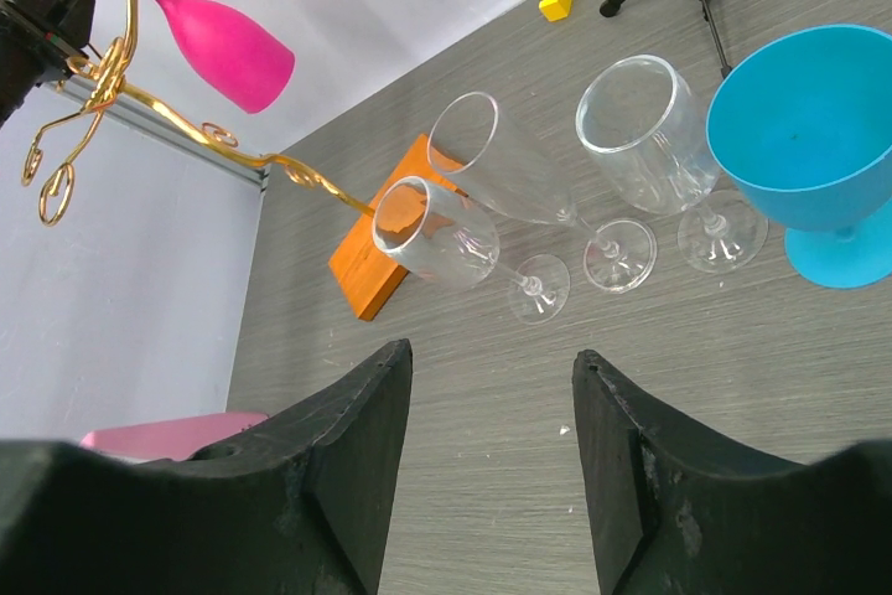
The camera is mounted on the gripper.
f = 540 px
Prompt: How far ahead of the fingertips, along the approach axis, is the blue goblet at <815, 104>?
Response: 18 centimeters.

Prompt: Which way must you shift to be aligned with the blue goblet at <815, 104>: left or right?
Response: Right.

